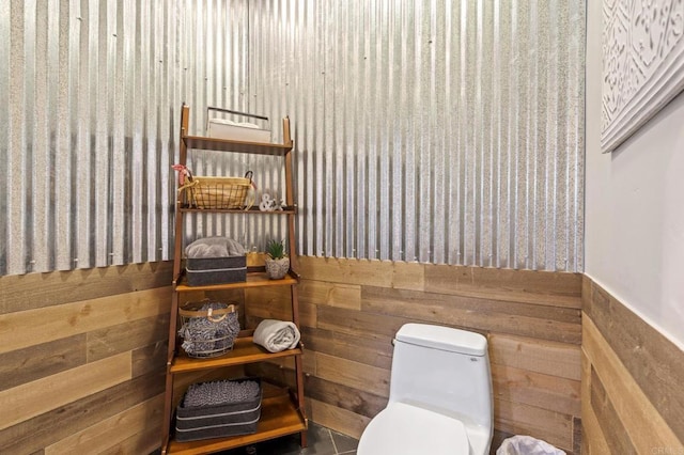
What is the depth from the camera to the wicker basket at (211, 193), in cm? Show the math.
Edge pixels: (179, 189), (251, 190)
Physical size across the line of sight ≈ 38.9 cm
Size in pixels = √((251 - 179)² + (190 - 189)²) = 72 px
Focal length ≈ 330 px
Depth = focal length · physical size / size in pixels = 330 · 38.9 / 72 = 178.3 cm
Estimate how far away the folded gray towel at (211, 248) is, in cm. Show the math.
Edge pixels: (184, 251), (244, 248)
Physical size across the line of sight ≈ 33.3 cm
Size in pixels = √((244 - 184)² + (251 - 248)²) = 60 px
Depth = focal length · physical size / size in pixels = 330 · 33.3 / 60 = 183.1 cm
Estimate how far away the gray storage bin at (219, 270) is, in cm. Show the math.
Edge pixels: (185, 272), (247, 269)
Physical size across the line of sight ≈ 32.8 cm
Size in pixels = √((247 - 185)² + (272 - 269)²) = 62 px
Depth = focal length · physical size / size in pixels = 330 · 32.8 / 62 = 174.6 cm
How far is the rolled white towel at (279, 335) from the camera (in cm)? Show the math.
Edge pixels: (252, 336), (300, 336)
Physical size across the line of sight ≈ 27.3 cm
Size in pixels = 300 - 252 = 48 px
Depth = focal length · physical size / size in pixels = 330 · 27.3 / 48 = 187.7 cm
